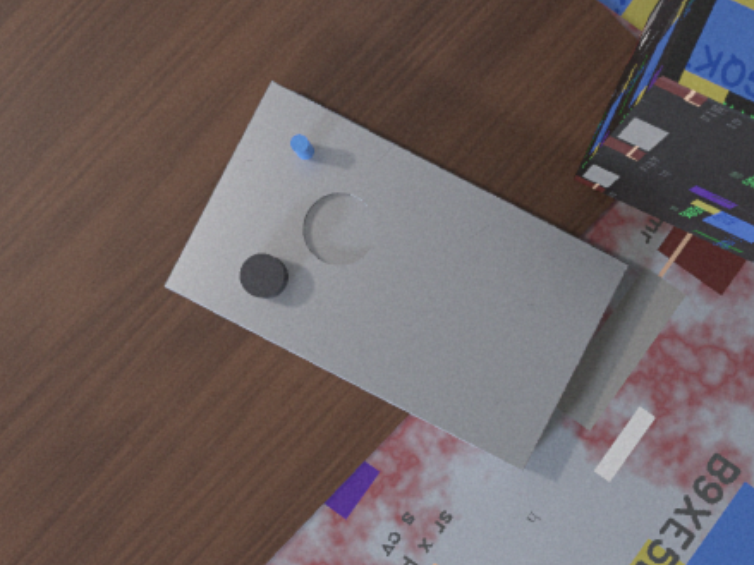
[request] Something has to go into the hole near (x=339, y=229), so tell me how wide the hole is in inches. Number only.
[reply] 1.3
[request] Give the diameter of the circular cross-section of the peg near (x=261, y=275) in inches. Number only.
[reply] 0.8
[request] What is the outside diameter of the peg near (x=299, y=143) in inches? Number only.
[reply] 0.3
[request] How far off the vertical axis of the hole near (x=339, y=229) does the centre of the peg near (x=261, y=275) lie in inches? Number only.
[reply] 1.5
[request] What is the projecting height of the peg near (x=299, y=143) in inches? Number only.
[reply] 0.9
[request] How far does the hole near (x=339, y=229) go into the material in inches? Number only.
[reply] 0.2
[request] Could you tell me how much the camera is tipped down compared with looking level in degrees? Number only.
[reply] 86
